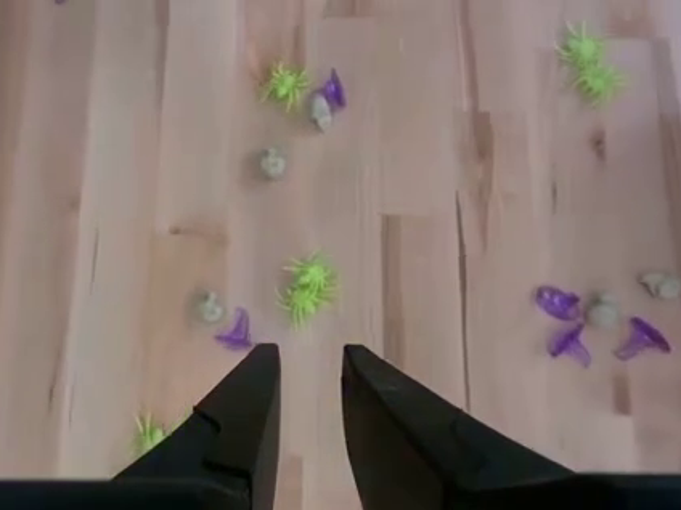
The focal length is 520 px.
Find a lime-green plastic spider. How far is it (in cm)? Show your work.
Position in the image: (583, 48)
Edges: (566, 39), (602, 57)
Size in pixels = √((602 − 566)² + (57 − 39)²) = 40 px
Physical size ≈ 2.4 cm
Distance = focal length × physical size / size in pixels = 520 × 2.4 / 40 = 31.2 cm
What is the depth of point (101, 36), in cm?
32.9
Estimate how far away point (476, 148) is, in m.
0.304
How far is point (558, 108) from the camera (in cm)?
30.6
